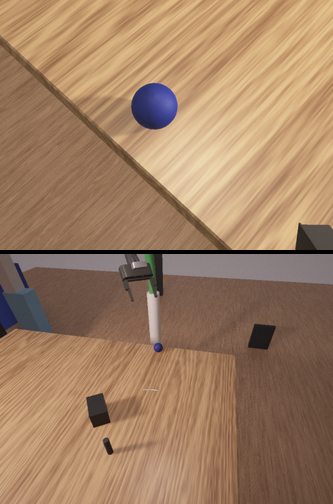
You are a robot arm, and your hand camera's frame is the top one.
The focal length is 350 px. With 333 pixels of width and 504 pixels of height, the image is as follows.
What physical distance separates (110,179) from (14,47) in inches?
34.92

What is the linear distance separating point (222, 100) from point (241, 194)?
0.318ft

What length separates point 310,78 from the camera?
14.98 inches

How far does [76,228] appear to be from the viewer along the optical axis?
1141mm

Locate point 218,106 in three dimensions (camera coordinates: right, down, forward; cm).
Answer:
(5.2, -1.8, 35.9)

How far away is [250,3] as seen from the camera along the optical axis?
42.0 cm

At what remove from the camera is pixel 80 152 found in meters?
1.251

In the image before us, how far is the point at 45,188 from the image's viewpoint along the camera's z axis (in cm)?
118.8

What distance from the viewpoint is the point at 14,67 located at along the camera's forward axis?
1378mm

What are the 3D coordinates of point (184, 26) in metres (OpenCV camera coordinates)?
(0.020, -0.111, 0.399)

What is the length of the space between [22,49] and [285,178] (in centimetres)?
29.7

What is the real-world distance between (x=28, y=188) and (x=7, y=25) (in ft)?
2.990

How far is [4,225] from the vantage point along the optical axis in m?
1.129

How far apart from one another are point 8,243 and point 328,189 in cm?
105.9

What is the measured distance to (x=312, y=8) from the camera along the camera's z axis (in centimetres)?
42.3

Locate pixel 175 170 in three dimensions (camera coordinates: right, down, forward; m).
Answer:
(0.008, 0.042, 0.328)

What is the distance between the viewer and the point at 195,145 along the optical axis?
1.114 feet
